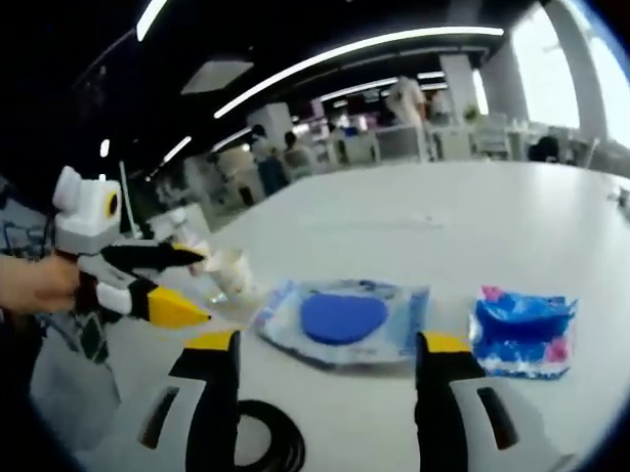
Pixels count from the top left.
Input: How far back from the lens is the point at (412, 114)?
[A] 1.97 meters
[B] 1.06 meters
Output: [A]
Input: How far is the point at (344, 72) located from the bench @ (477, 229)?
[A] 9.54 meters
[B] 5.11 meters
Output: [B]
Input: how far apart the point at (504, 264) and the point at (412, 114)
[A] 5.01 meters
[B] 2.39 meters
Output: [B]
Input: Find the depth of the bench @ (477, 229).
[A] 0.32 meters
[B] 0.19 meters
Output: [A]
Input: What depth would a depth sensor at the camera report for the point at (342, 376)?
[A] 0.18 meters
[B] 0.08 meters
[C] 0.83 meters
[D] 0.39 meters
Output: [A]
